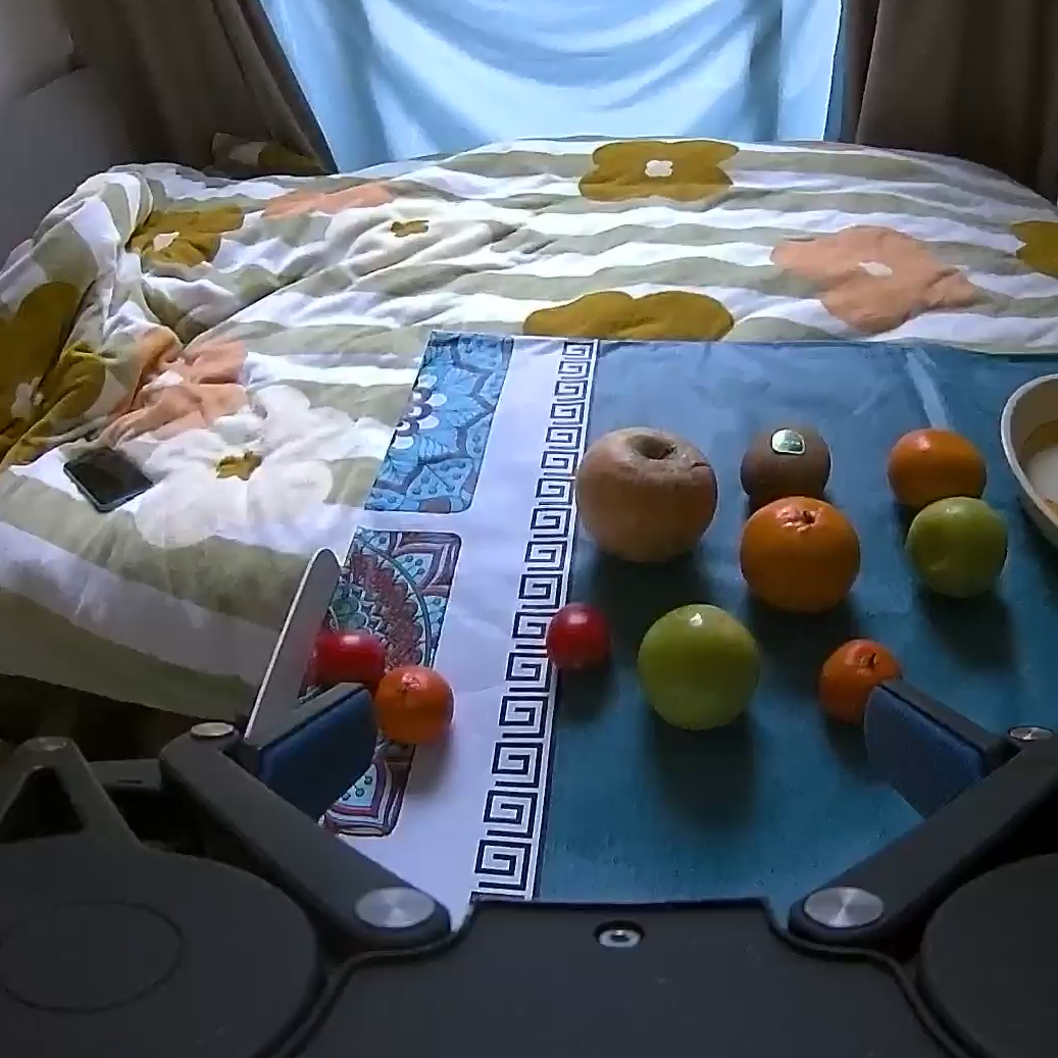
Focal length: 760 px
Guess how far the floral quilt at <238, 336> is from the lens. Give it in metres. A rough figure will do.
It's about 1.01 metres away.

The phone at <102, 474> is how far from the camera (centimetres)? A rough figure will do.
I'd say 80 centimetres.

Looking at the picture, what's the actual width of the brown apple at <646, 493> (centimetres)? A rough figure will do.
I'd put it at 7 centimetres.

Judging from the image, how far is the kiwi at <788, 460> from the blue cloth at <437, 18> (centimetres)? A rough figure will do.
Estimated: 159 centimetres.

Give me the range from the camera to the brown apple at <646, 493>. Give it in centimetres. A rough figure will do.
Roughly 38 centimetres.

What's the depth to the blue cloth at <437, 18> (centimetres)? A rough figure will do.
Maybe 144 centimetres.

